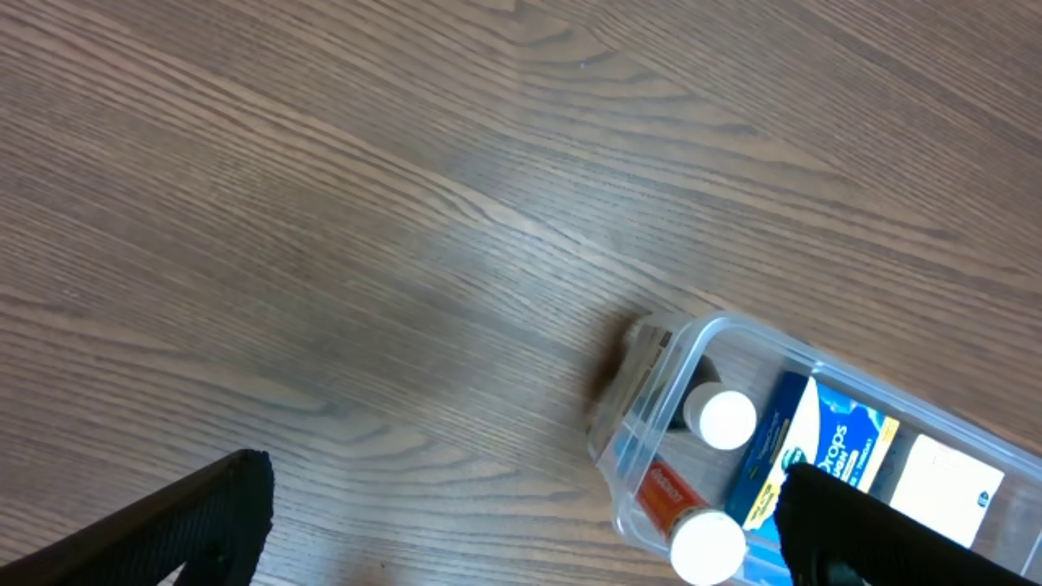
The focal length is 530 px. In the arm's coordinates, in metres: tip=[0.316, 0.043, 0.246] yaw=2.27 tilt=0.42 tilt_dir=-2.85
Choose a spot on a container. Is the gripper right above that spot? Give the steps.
Container: at (635, 437)
Where the gripper would land: (452, 320)
Offset right in the picture ≈ 0.098 m
Offset up in the picture ≈ -0.059 m
Picture right, in the arm's axes = (cos(yaw), sin(yaw)) = (cos(2.27), sin(2.27)) = (-0.644, 0.765)
Picture up, in the arm's axes = (-sin(yaw), cos(yaw)) = (-0.765, -0.644)
Move = offset right × picture right + offset up × picture up = 0.098 × (-0.644, 0.765) + (-0.059) × (-0.765, -0.644) = (-0.018, 0.113) m
New position = tip + move = (0.316, 0.043) + (-0.018, 0.113) = (0.298, 0.156) m
Distance to move = √((-0.018)² + 0.113²) = 0.114 m
Lined up (within 0.02 m)? 0.114 ≥ 0.02, so no
